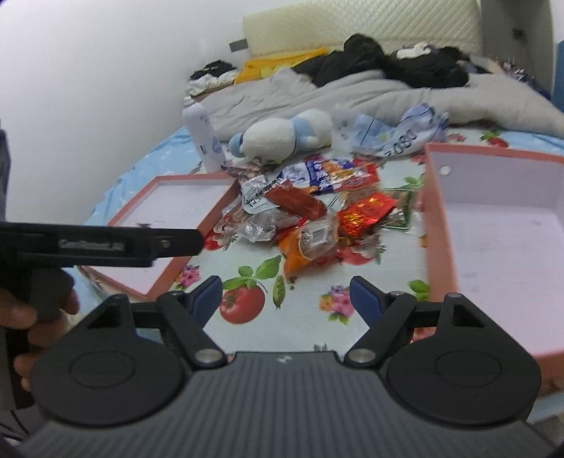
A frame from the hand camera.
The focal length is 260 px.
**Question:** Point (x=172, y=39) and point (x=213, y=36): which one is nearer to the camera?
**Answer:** point (x=172, y=39)

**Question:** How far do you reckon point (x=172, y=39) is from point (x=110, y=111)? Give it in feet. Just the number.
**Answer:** 2.7

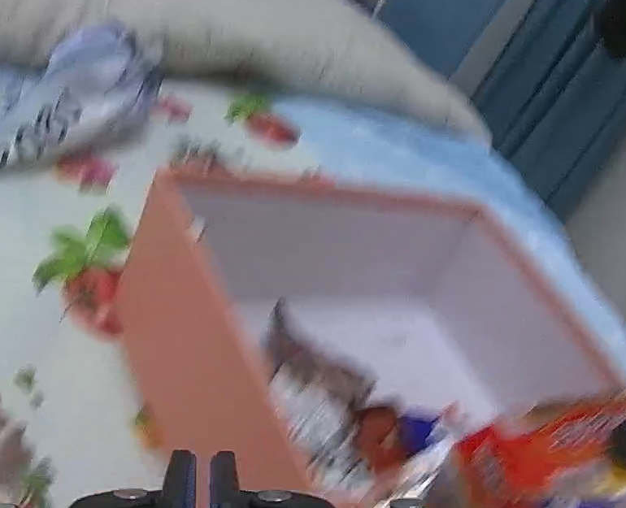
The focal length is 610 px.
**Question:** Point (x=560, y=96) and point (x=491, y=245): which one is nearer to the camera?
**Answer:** point (x=491, y=245)

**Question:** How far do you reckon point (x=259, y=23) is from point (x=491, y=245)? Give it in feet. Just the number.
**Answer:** 1.4

